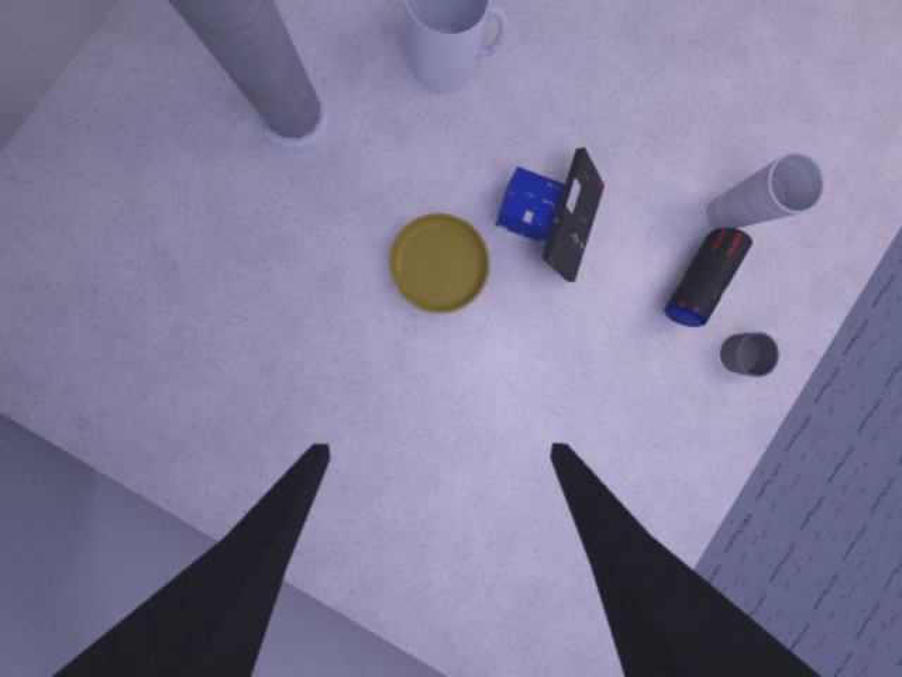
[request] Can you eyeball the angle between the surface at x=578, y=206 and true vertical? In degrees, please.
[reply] 47°
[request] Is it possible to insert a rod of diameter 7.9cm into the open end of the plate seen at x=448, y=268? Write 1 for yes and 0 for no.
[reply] 1
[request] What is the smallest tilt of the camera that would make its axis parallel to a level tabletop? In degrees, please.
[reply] 85°
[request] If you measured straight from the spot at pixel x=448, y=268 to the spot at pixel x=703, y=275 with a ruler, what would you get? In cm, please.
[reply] 34.0cm
